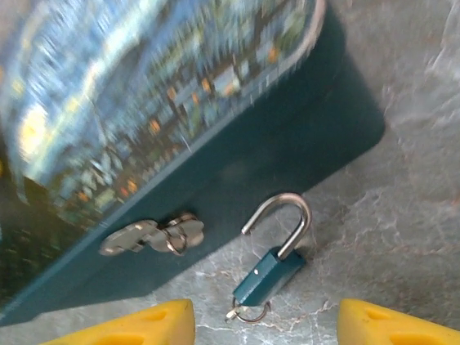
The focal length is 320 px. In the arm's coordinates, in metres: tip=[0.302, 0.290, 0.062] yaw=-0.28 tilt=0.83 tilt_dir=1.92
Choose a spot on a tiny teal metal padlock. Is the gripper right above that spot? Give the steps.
Tiny teal metal padlock: at (282, 262)
Where the gripper would land: (326, 296)
Error right in the image ≈ -0.009 m
Error up in the image ≈ 0.014 m
Image right, in the arm's axes = (cos(yaw), sin(yaw)) = (cos(-0.28), sin(-0.28)) = (0.961, -0.276)
Image up, in the arm's axes = (-sin(yaw), cos(yaw)) = (0.276, 0.961)
Move = error right × image right + error up × image up = -0.009 × (0.961, -0.276) + 0.014 × (0.276, 0.961) = (-0.005, 0.016) m
Goal = tip + move = (0.302, 0.290) + (-0.005, 0.016) = (0.297, 0.306) m
Distance to move = √((-0.005)² + 0.016²) = 0.017 m
Lined up (within 0.02 m)? 0.017 < 0.02, so yes
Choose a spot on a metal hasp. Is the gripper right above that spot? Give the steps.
Metal hasp: at (182, 235)
Where the gripper would land: (326, 296)
Error right in the image ≈ -0.034 m
Error up in the image ≈ 0.024 m
Image right, in the arm's axes = (cos(yaw), sin(yaw)) = (cos(-0.28), sin(-0.28)) = (0.961, -0.276)
Image up, in the arm's axes = (-sin(yaw), cos(yaw)) = (0.276, 0.961)
Move = error right × image right + error up × image up = -0.034 × (0.961, -0.276) + 0.024 × (0.276, 0.961) = (-0.026, 0.032) m
Goal = tip + move = (0.302, 0.290) + (-0.026, 0.032) = (0.276, 0.322) m
Distance to move = √((-0.026)² + 0.032²) = 0.041 m
Lined up (within 0.02 m)? 0.041 ≥ 0.02, so no
